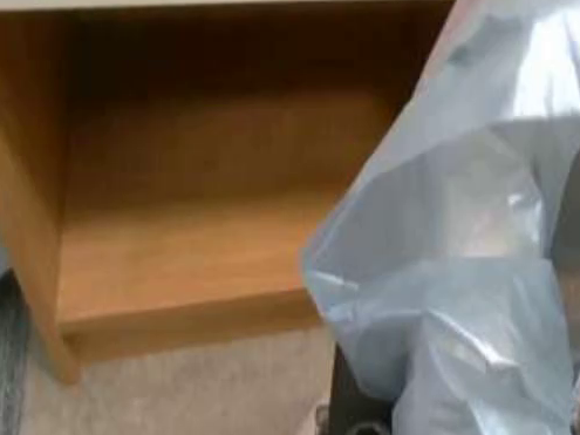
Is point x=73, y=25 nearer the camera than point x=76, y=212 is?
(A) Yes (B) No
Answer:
B
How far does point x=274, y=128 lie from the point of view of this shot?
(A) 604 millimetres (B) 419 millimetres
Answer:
A
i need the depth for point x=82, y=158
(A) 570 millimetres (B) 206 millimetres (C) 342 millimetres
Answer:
A
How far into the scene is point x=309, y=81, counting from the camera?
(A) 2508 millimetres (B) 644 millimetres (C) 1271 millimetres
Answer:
B
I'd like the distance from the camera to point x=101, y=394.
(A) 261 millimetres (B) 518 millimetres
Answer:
B
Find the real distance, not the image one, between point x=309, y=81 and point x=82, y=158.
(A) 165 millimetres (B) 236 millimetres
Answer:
B
